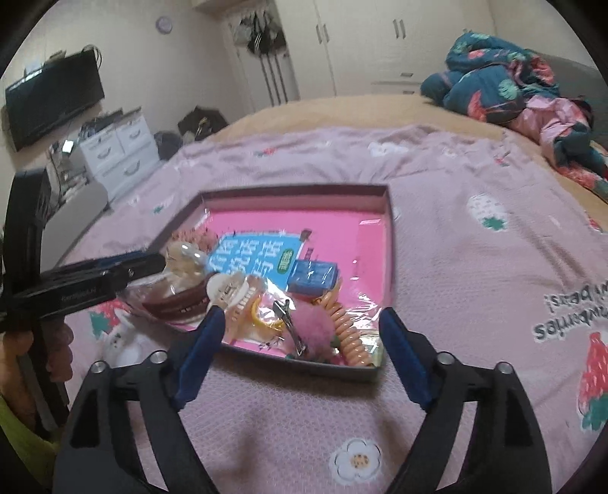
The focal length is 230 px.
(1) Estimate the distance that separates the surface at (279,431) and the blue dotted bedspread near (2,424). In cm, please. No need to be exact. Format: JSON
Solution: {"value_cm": null}
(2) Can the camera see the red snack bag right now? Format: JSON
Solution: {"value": false}
(3) For this image, determine the depth of the shallow box near (390,212). In cm, please. No need to be exact. Format: JSON
Solution: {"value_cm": 24}
(4) Say whether the pink strawberry-print blanket near (475,266) sits closer to the lens than the surface at (308,80) does. Format: JSON
Solution: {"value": true}
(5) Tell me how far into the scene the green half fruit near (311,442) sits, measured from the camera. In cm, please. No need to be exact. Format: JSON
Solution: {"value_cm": null}
